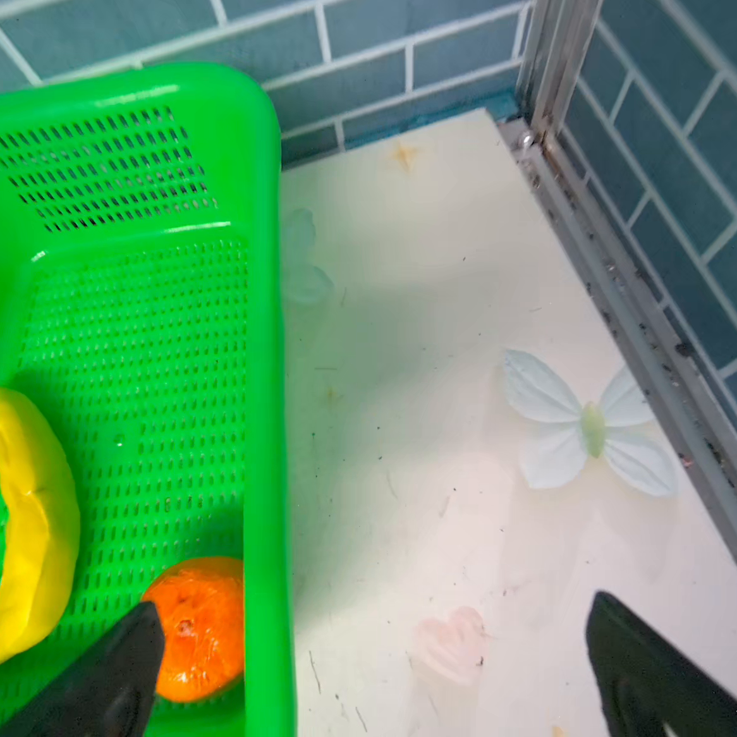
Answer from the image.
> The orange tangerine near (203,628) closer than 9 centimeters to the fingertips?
No.
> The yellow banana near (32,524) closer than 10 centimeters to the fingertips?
No.
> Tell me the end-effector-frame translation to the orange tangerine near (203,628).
Left 7.2 centimeters, down 9.5 centimeters, forward 6.2 centimeters.
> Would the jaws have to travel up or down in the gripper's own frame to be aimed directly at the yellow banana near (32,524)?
Down.
